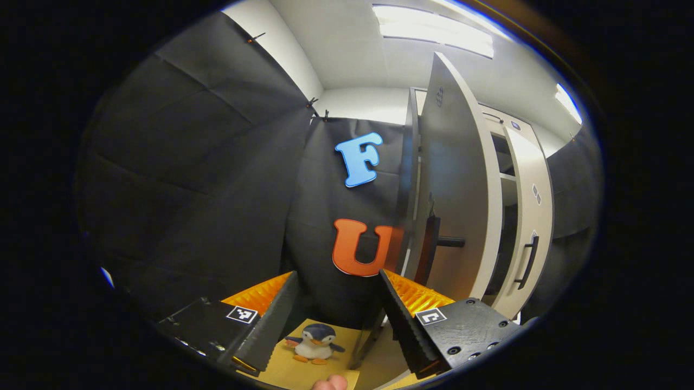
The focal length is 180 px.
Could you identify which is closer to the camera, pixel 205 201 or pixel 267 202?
pixel 205 201

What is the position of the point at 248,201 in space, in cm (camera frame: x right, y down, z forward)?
(-38.7, 1.3, 61.4)

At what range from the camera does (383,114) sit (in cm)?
178.0

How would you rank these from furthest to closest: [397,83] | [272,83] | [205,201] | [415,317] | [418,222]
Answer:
[397,83] → [272,83] → [205,201] → [418,222] → [415,317]

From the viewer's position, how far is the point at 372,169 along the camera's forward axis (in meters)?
0.980

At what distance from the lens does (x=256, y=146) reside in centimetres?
63.5

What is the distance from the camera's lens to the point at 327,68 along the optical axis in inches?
63.94

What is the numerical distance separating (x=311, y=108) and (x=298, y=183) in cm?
62.0

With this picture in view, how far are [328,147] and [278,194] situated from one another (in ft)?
1.575

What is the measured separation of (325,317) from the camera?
0.739 metres

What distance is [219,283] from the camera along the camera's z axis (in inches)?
18.10

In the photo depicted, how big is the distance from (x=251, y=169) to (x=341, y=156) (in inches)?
22.09

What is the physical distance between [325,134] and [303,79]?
1.268 m

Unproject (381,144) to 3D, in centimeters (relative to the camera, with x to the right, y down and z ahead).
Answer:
(22.2, -38.3, 101.9)

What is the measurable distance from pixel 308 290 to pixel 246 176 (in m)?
0.685

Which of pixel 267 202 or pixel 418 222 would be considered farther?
pixel 267 202

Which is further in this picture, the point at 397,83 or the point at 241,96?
the point at 397,83

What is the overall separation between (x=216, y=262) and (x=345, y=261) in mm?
601

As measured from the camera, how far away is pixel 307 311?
749 mm

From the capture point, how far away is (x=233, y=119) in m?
0.483

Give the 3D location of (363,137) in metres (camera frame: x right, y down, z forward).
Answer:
(0.113, -0.442, 1.039)

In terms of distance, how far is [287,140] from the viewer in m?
0.826

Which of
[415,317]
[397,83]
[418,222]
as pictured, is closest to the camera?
[415,317]
